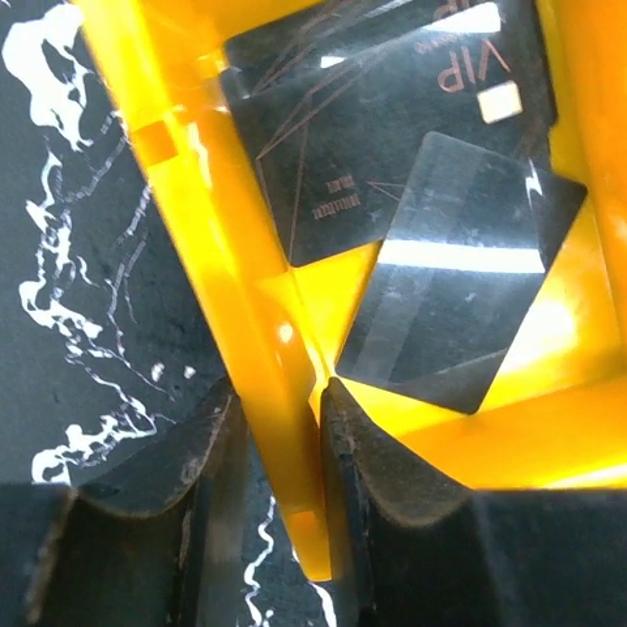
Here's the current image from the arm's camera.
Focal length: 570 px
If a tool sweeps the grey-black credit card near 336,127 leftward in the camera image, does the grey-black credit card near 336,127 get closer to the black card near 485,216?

no

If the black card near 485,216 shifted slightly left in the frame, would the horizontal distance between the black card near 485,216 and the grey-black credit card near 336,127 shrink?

yes

